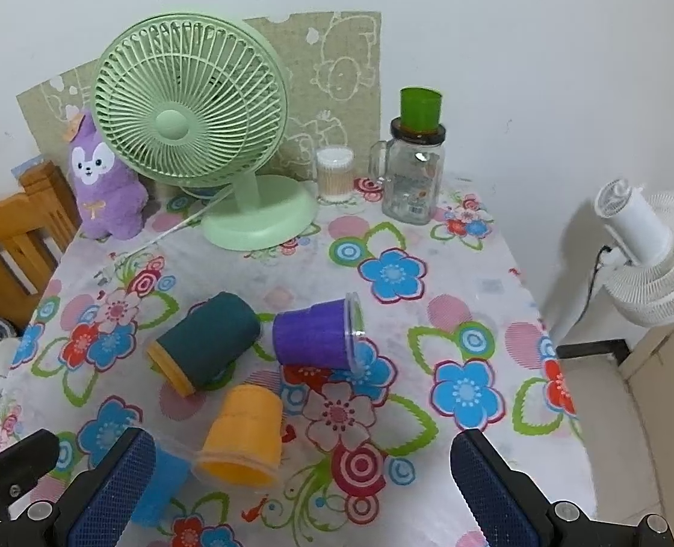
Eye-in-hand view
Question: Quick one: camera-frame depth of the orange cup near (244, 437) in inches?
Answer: 9.9 inches

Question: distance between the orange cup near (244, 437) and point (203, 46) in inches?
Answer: 13.1 inches

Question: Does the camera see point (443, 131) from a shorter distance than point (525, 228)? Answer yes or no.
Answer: yes

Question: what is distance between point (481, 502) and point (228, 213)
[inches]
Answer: 19.8 inches

